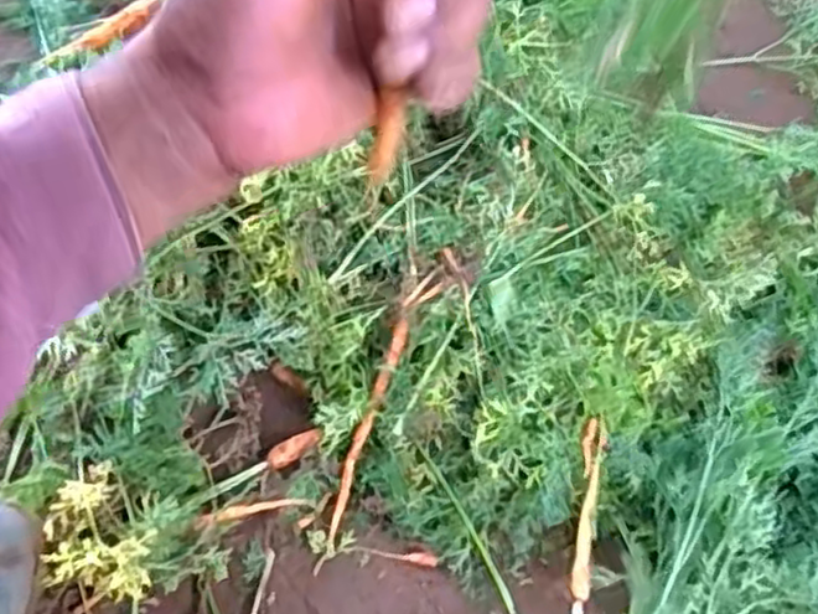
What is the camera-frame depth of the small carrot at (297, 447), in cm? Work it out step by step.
Edges: (267, 464), (322, 433)
Actual size across the view ≈ 4.9 cm
Size in the image = √((322 - 267)² + (464 - 433)²) = 63 px
Focal length ≈ 870 px
Depth = focal length · actual size / size in the image = 870 · 4.9 / 63 = 67.7 cm
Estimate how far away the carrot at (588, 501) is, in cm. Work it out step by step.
Edges: (595, 418), (579, 604)
Actual size across the view ≈ 13.5 cm
Size in the image = √((595 - 579)² + (604 - 418)²) = 187 px
Depth = focal length · actual size / size in the image = 870 · 13.5 / 187 = 62.8 cm
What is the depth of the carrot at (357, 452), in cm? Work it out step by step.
Edges: (405, 314), (317, 569)
Actual size across the view ≈ 20.4 cm
Size in the image = √((405 - 317)² + (569 - 314)²) = 270 px
Depth = focal length · actual size / size in the image = 870 · 20.4 / 270 = 65.7 cm
